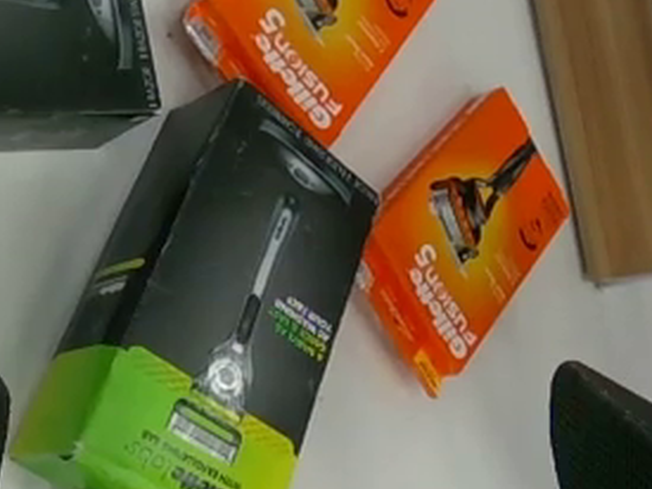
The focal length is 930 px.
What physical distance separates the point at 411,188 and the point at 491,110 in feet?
0.34

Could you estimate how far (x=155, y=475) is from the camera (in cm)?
34.0

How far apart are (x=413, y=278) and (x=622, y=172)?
0.933 feet

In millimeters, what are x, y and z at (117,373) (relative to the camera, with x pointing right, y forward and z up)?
(-77, 337, -48)

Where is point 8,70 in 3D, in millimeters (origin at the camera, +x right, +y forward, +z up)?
(-113, 327, 62)

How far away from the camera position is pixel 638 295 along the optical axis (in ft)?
2.39

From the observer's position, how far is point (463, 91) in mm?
614

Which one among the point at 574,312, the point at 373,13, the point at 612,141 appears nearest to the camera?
the point at 373,13

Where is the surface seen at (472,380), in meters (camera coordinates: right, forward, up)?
(0.088, 0.566, -0.083)

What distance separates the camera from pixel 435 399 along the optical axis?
0.54 metres

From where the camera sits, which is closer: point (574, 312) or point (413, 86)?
point (413, 86)

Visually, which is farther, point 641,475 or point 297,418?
point 297,418

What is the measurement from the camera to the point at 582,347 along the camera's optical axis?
65.9 centimetres

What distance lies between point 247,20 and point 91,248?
141 mm

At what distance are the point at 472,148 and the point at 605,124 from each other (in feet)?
0.63

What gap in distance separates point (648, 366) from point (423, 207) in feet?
0.97

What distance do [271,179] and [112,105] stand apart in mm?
81

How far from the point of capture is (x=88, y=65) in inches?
13.81

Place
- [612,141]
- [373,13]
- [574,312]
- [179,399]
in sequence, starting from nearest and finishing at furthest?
[179,399]
[373,13]
[574,312]
[612,141]

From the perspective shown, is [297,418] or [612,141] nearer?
[297,418]

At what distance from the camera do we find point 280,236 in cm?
40.4

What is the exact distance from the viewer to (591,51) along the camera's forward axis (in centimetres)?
71.9

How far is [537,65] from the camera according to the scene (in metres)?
0.68
